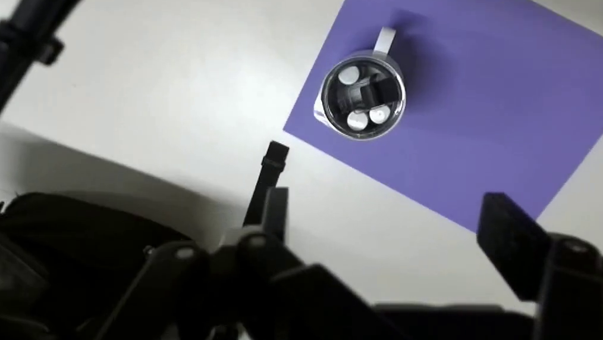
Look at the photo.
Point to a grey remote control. No grey remote control in view
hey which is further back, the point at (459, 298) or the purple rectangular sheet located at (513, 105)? The point at (459, 298)
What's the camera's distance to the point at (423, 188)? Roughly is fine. 55 centimetres
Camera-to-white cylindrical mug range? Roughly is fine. 44 centimetres
